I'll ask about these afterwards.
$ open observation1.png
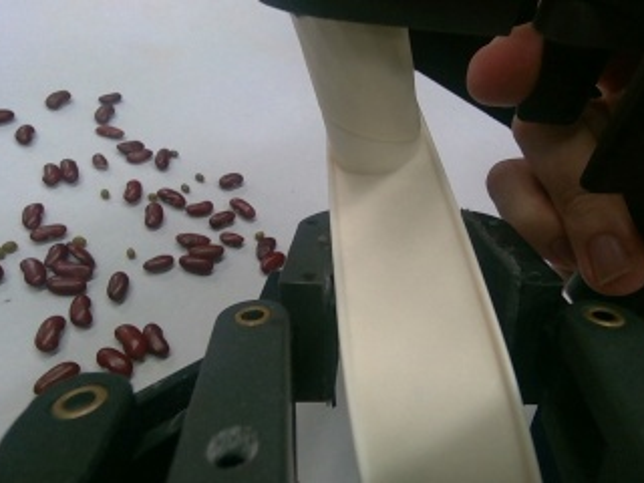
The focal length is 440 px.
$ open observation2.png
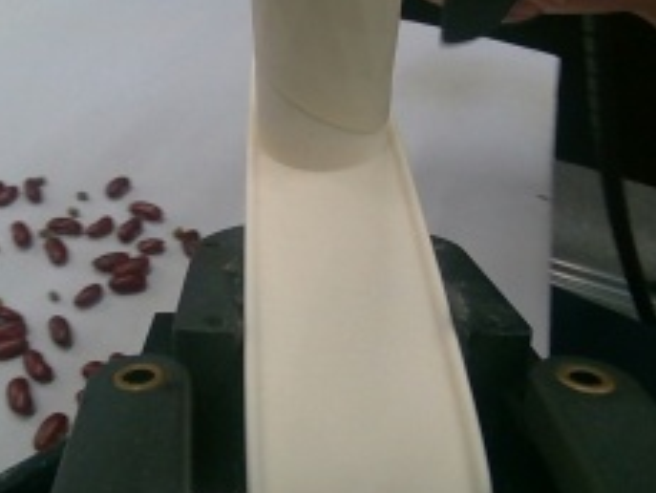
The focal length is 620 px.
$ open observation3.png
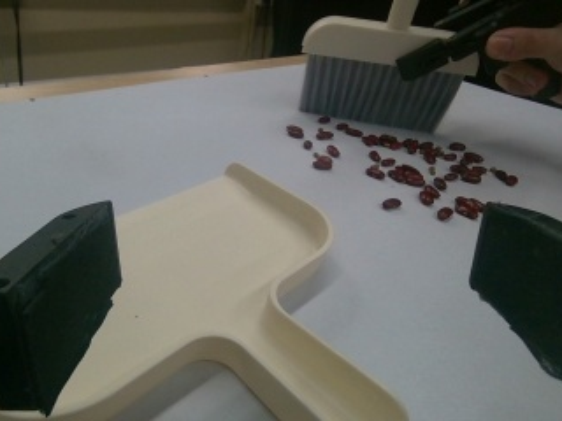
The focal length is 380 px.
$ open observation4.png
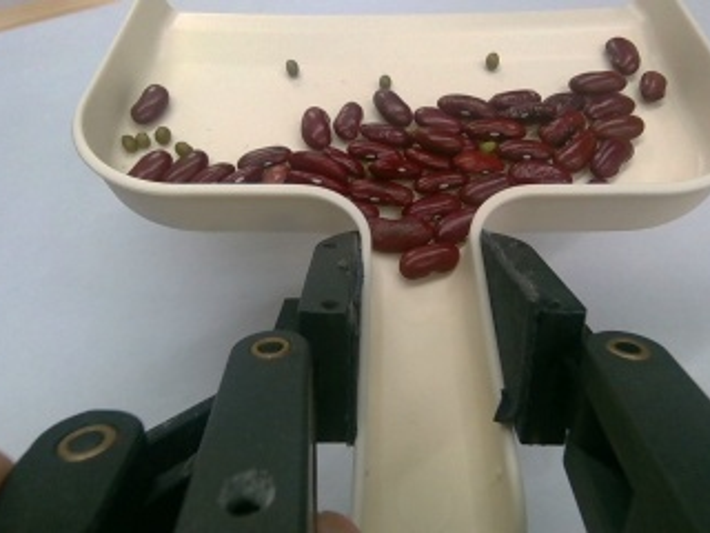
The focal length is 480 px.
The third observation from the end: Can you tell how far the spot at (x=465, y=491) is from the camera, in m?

0.067 m

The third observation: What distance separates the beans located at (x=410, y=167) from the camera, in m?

0.324 m

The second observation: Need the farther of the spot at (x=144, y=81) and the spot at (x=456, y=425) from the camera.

the spot at (x=144, y=81)

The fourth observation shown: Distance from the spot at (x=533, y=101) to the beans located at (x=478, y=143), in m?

0.025 m

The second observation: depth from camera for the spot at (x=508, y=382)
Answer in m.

0.084 m

